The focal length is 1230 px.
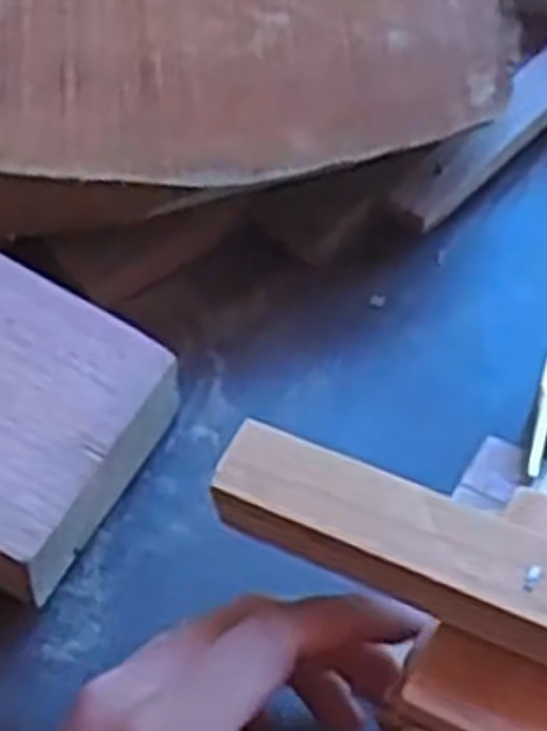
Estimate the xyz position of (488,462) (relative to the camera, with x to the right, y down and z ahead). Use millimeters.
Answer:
(73, 33, 413)

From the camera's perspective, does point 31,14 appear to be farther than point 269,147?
Yes

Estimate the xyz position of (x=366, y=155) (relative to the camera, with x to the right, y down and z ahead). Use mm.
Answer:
(32, -70, 424)

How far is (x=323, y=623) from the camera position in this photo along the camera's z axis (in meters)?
0.32

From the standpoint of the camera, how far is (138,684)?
31.0cm

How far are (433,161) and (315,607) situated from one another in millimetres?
208

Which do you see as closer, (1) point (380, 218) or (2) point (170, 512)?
(2) point (170, 512)

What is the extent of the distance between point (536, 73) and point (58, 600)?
10.73 inches

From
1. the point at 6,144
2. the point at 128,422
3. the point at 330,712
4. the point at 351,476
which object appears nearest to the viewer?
the point at 351,476

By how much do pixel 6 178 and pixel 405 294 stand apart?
0.482ft

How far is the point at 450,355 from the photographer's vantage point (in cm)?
44.7

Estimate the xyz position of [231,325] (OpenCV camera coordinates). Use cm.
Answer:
(-1.5, -1.4, 46.1)

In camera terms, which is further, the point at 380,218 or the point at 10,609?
the point at 380,218

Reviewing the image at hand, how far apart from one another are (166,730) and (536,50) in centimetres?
31.8

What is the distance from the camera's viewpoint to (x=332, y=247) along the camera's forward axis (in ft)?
1.53

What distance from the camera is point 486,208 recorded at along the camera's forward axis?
0.48 meters

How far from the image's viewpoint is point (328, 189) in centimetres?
47.2

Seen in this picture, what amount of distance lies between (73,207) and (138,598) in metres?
0.13

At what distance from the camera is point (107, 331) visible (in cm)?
41.2

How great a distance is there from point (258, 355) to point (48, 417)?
90 millimetres

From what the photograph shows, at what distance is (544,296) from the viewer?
45.9cm

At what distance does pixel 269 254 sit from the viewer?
0.47 m

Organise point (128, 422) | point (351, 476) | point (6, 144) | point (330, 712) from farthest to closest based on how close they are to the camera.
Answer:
point (6, 144) → point (128, 422) → point (330, 712) → point (351, 476)
